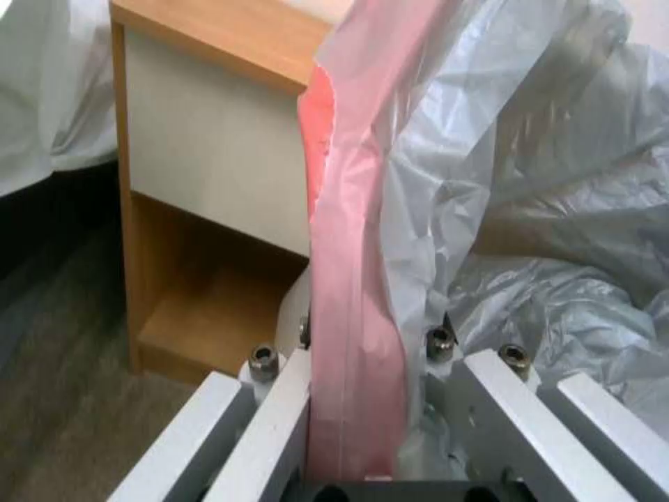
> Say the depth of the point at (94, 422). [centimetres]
49.7 cm
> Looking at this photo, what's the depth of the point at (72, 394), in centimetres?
51.1 cm
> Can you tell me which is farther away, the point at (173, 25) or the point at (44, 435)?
the point at (44, 435)
